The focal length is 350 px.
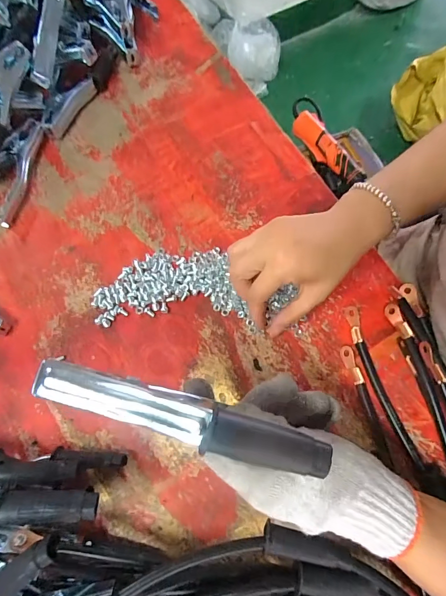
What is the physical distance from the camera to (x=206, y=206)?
1.336ft

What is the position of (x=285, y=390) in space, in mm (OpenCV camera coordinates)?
(41, 64, 225)

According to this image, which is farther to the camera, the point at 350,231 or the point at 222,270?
the point at 222,270

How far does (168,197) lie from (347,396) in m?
0.292

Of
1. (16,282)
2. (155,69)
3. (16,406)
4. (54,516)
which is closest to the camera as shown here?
(54,516)

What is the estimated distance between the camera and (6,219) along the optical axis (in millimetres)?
402

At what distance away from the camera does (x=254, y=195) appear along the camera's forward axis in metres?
0.413

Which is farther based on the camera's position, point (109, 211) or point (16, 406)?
point (109, 211)

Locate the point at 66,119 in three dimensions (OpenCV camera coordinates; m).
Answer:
(-0.195, -0.215, 0.456)

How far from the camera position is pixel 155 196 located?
41.8cm

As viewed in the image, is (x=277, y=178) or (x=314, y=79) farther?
(x=314, y=79)

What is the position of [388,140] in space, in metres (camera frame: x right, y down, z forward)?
(0.669, -0.618, 1.505)

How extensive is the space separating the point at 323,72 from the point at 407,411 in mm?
1793

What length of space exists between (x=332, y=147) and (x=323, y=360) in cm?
55.2

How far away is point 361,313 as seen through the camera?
1.153 feet

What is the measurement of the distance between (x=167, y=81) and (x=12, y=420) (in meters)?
0.455

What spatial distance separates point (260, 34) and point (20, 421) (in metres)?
1.808

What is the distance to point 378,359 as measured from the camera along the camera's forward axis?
1.096 ft

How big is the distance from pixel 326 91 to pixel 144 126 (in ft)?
4.863

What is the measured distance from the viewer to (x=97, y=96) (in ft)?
1.584

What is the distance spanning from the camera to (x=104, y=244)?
0.389 m

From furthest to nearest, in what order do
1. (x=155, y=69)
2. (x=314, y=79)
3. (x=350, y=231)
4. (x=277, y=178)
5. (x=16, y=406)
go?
(x=314, y=79) > (x=155, y=69) > (x=277, y=178) > (x=16, y=406) > (x=350, y=231)

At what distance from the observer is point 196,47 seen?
517mm
